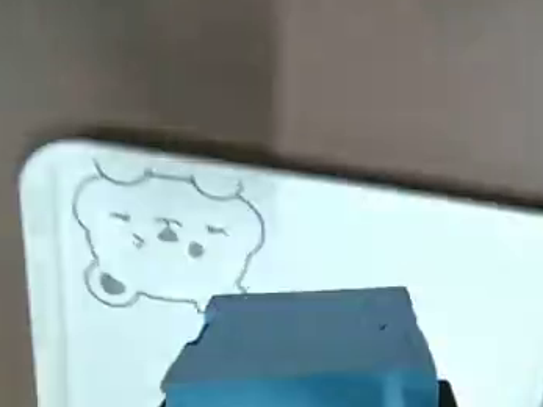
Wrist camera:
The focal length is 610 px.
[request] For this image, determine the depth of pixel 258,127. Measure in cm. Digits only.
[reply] 30.0
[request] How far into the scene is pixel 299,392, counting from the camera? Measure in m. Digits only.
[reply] 0.121
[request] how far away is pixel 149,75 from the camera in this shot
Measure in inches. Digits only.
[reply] 11.8
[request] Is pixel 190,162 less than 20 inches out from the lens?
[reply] Yes.
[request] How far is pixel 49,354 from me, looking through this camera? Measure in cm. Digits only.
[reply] 37.5
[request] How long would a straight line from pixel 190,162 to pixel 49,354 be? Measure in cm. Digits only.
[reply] 15.6
